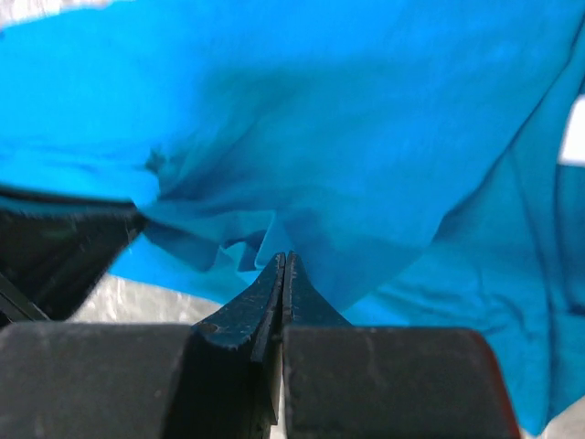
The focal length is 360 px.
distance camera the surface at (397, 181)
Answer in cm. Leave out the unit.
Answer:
18.8
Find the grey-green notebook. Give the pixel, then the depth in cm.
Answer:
grey-green notebook not found
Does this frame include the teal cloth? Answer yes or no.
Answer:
yes
